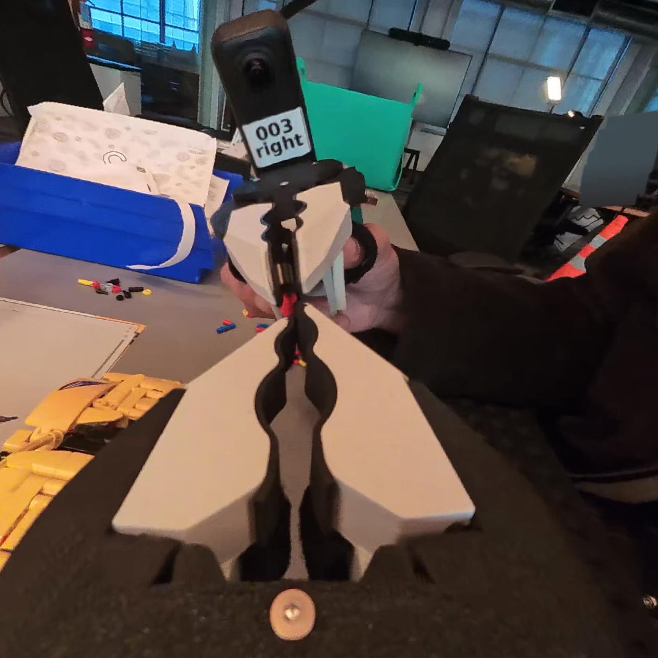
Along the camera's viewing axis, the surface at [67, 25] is 1.230 meters out.
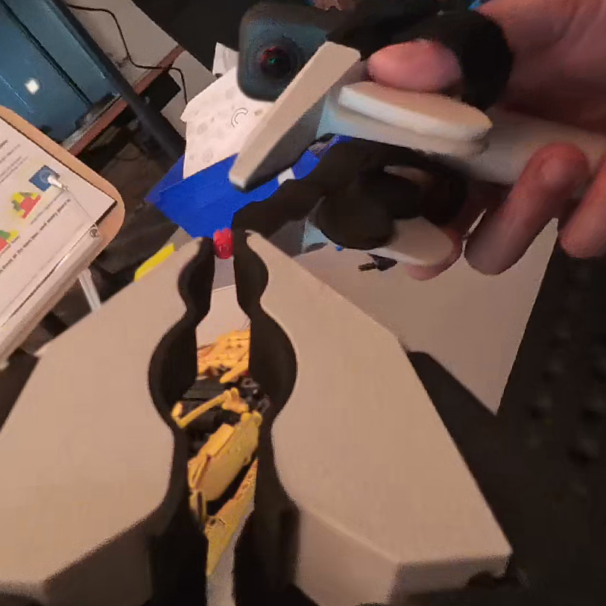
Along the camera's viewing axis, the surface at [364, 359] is 0.097 meters out.
